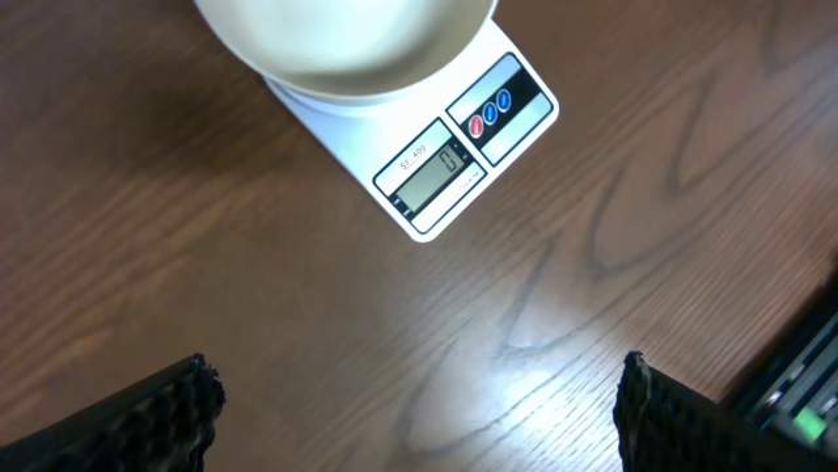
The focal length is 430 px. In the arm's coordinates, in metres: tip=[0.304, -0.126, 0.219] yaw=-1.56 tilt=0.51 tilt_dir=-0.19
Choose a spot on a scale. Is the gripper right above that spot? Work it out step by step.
Scale: pixel (460, 165)
Where the gripper would land: (388, 294)
Offset right in the picture ~ 0.051 m
Offset up in the picture ~ 0.094 m
Picture right, in the arm's axes = (cos(yaw), sin(yaw)) = (cos(-1.56), sin(-1.56)) = (0.011, -1.000)
Picture up, in the arm's axes = (-sin(yaw), cos(yaw)) = (1.000, 0.011)
Move = offset right * picture right + offset up * picture up = 0.051 * (0.011, -1.000) + 0.094 * (1.000, 0.011) = (0.095, -0.050) m
Target = tip + move = (0.304, -0.126) + (0.095, -0.050) = (0.399, -0.176) m
Distance to move = sqrt(0.095**2 + (-0.050)**2) = 0.107 m
Lined up (within 0.02 m)? 0.107 >= 0.02, so no
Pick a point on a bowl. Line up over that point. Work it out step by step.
Bowl: pixel (343, 47)
Where the gripper would land: (388, 294)
Offset right in the picture ~ -0.033 m
Offset up in the picture ~ 0.168 m
Picture right, in the arm's axes = (cos(yaw), sin(yaw)) = (cos(-1.56), sin(-1.56)) = (0.011, -1.000)
Picture up, in the arm's axes = (-sin(yaw), cos(yaw)) = (1.000, 0.011)
Move = offset right * picture right + offset up * picture up = -0.033 * (0.011, -1.000) + 0.168 * (1.000, 0.011) = (0.168, 0.035) m
Target = tip + move = (0.304, -0.126) + (0.168, 0.035) = (0.472, -0.091) m
Distance to move = sqrt(0.168**2 + 0.035**2) = 0.172 m
Lined up before moving (within 0.02 m)? 0.172 >= 0.02, so no
